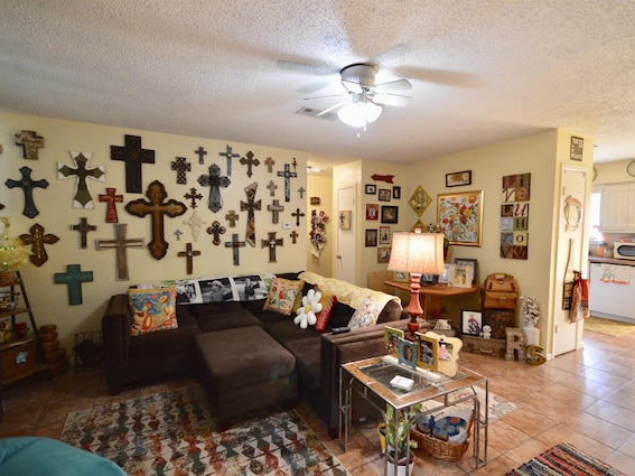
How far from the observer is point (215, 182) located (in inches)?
147

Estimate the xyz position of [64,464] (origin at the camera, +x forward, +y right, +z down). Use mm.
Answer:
(1150, -967, 863)

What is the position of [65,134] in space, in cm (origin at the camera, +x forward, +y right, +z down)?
(302, -253, -103)

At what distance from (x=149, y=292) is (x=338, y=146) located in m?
2.77

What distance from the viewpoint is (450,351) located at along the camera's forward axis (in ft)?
5.89

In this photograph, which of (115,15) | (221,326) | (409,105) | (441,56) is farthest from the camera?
(221,326)

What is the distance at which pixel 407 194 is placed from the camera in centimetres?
516

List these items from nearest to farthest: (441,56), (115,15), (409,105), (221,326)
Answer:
(115,15), (441,56), (409,105), (221,326)

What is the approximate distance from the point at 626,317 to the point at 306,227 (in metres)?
5.04

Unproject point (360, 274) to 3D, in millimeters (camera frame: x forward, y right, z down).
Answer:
(4821, 674, 587)

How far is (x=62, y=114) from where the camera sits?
285cm

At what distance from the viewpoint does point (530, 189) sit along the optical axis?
136 inches

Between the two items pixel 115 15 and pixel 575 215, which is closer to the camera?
pixel 115 15

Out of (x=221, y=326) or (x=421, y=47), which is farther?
(x=221, y=326)

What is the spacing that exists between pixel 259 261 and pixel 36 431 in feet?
8.28

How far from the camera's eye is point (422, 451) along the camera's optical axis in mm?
1977

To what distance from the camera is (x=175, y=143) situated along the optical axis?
138 inches

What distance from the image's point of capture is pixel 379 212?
4932 millimetres

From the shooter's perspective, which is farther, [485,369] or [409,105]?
[485,369]

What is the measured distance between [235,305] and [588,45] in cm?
359

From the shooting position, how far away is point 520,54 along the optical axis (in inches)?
69.9

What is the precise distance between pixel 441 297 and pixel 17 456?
14.6ft

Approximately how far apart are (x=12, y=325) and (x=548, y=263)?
17.7 ft
